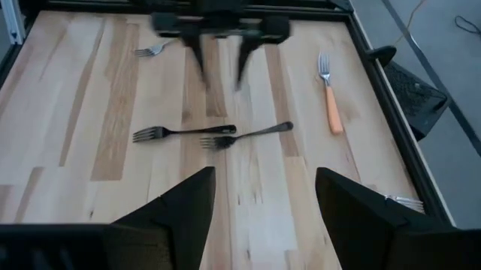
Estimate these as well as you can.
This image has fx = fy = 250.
(1) How far must you still advance to be level with the thin black fork at column 218, row 142? Answer in a sentence.
Solution: The thin black fork at column 218, row 142 lies ahead of the gripper tips, along the gripper axis, by 295 millimetres.
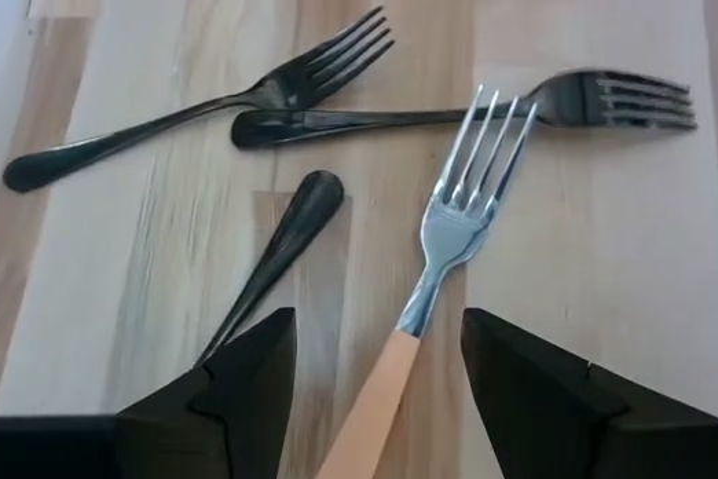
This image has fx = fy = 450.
(2) How far must you still advance to be level with the black fork at column 314, row 75? Answer in a sentence.
Solution: The black fork at column 314, row 75 lies ahead of the gripper tips, along the gripper axis, by 96 millimetres.
